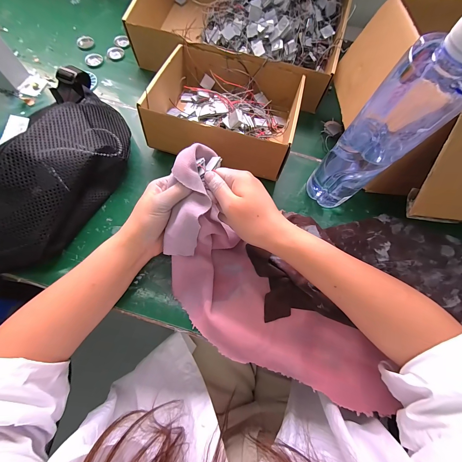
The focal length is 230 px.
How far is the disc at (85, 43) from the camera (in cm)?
45.3
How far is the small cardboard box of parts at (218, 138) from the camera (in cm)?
36.1
